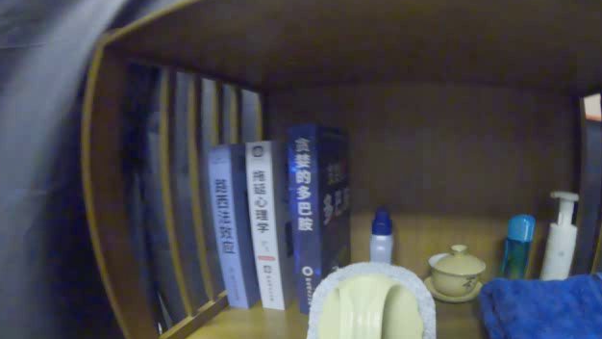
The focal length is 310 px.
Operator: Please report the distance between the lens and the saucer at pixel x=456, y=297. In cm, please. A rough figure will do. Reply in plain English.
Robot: The depth of the saucer at pixel x=456, y=297 is 35 cm.
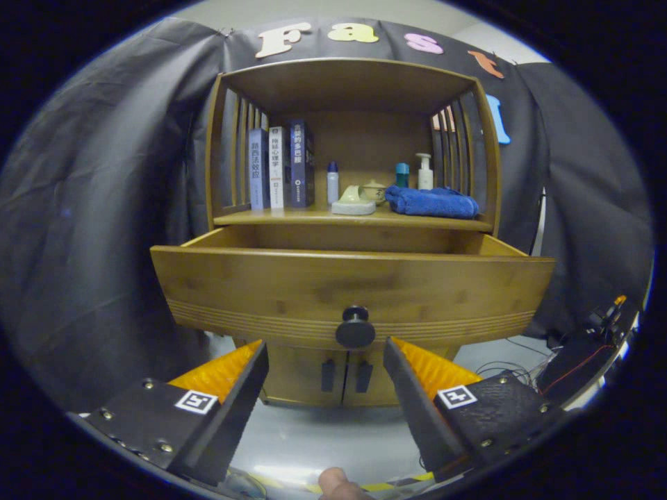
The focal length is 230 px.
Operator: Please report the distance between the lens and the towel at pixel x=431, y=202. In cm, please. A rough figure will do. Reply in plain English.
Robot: The depth of the towel at pixel x=431, y=202 is 41 cm.
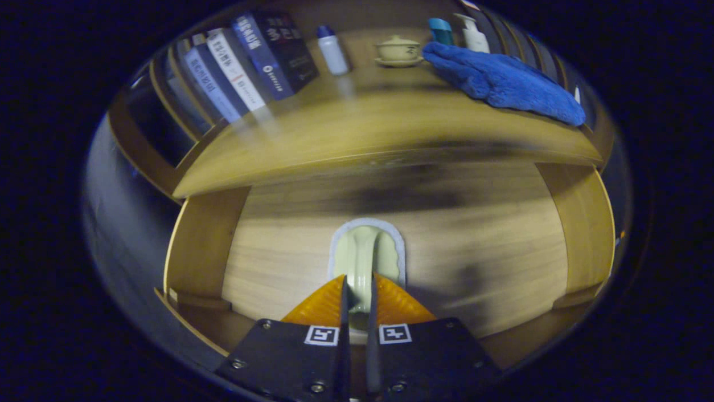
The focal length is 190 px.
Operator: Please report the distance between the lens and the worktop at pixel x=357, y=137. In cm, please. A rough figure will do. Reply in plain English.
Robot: The depth of the worktop at pixel x=357, y=137 is 12 cm.
